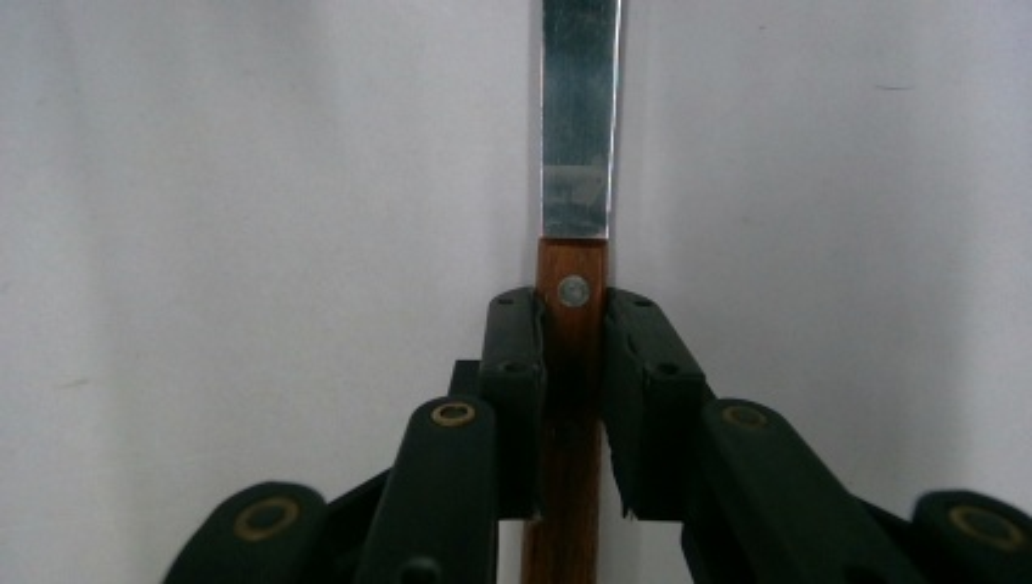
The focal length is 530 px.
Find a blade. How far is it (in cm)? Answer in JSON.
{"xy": [570, 152], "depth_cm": 8.6}
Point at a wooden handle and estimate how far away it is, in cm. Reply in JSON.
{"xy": [561, 536], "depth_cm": 9.1}
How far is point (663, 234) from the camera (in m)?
0.105
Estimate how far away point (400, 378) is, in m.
0.106
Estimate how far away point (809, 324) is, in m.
0.108
